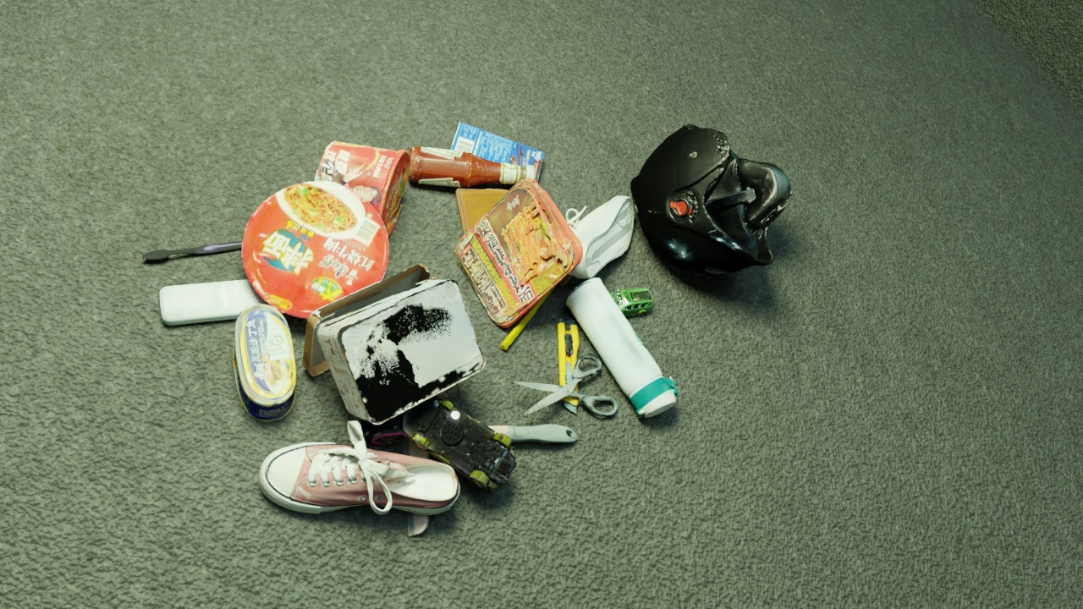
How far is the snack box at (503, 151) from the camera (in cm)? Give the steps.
Opposite edges: (454, 134), (542, 166)
Actual size parallel to the image plane: about 16.1 cm
Size in the image = sqrt((542 - 454)^2 + (166 - 134)^2) = 94 px
Focal length: about 780 px
Depth = focal length * actual size / size in the image = 780 * 16.1 / 94 = 133.6 cm
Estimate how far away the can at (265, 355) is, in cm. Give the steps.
Opposite edges: (265, 304), (265, 421)
Actual size parallel to the image plane: about 14.9 cm
Size in the image = 421 - 304 = 117 px
Depth = focal length * actual size / size in the image = 780 * 14.9 / 117 = 99.3 cm
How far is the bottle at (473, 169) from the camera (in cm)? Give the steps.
Opposite edges: (409, 164), (536, 177)
Actual size parallel to the image plane: about 21.0 cm
Size in the image = sqrt((536 - 409)^2 + (177 - 164)^2) = 128 px
Depth = focal length * actual size / size in the image = 780 * 21.0 / 128 = 128.0 cm
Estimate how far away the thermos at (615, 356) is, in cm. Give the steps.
Opposite edges: (581, 284), (665, 411)
Actual size parallel to the image plane: about 23.0 cm
Size in the image = sqrt((665 - 581)^2 + (411 - 284)^2) = 152 px
Depth = focal length * actual size / size in the image = 780 * 23.0 / 152 = 118.0 cm
